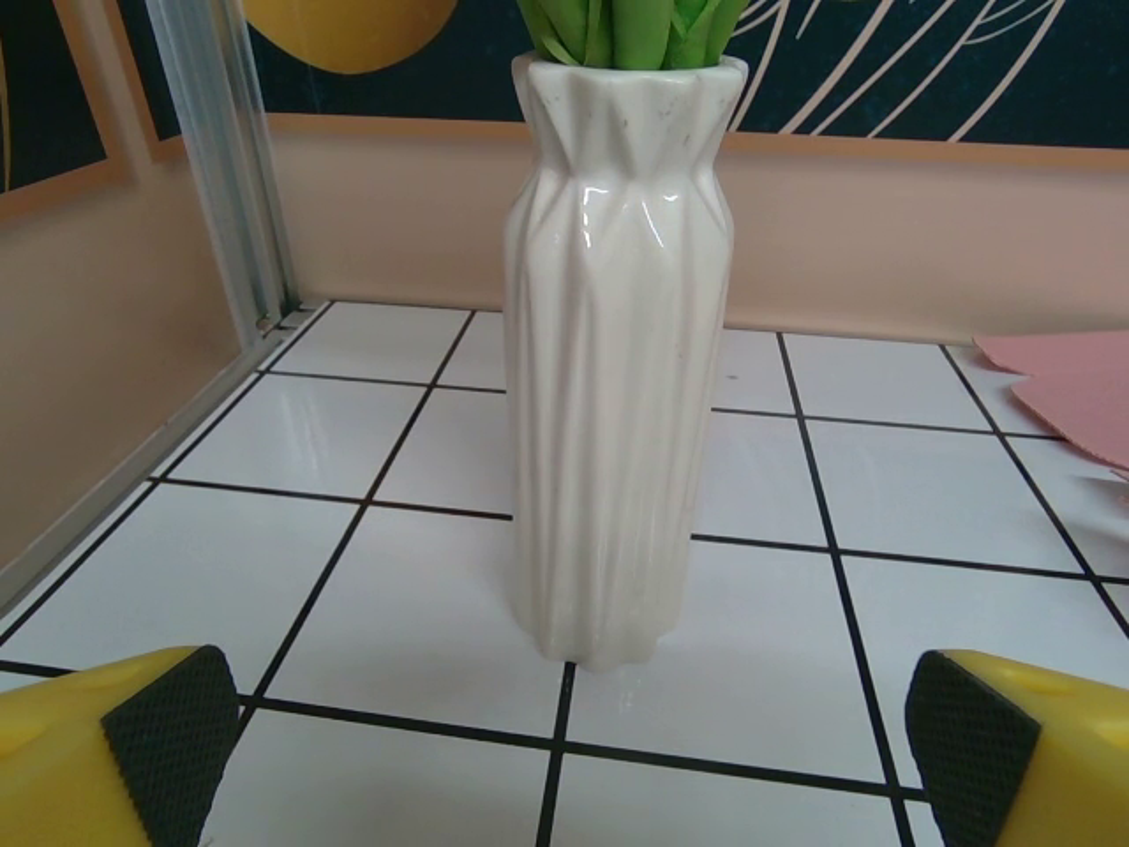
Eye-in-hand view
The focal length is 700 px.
The estimated width of the white vase at (621, 224) is 5.4 cm.
The distance from the camera to the white vase at (621, 224) is 15.1 cm.
